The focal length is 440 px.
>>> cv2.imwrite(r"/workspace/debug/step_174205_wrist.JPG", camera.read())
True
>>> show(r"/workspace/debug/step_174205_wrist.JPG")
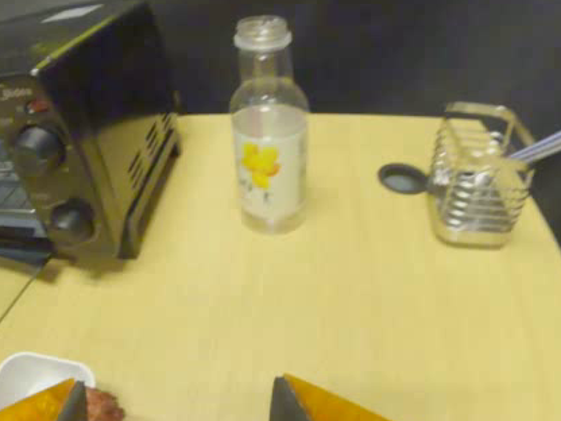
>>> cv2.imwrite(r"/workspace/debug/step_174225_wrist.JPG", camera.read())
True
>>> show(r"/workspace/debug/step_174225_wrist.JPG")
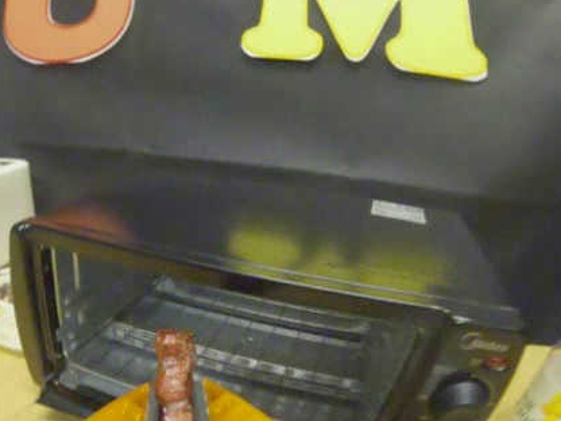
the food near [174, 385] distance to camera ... 12 centimetres
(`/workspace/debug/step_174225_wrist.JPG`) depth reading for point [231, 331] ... 41 centimetres
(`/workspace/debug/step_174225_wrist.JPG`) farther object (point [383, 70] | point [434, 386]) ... point [383, 70]
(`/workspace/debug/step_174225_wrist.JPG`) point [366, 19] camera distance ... 55 centimetres
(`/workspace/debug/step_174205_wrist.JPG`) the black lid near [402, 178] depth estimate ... 44 centimetres
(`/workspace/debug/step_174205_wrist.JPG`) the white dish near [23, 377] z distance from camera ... 21 centimetres
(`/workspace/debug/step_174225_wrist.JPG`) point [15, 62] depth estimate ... 63 centimetres
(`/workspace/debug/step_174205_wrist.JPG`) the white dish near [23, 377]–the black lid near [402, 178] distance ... 39 centimetres
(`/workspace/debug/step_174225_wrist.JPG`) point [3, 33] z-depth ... 60 centimetres
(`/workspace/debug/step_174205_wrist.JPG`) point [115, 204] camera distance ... 32 centimetres
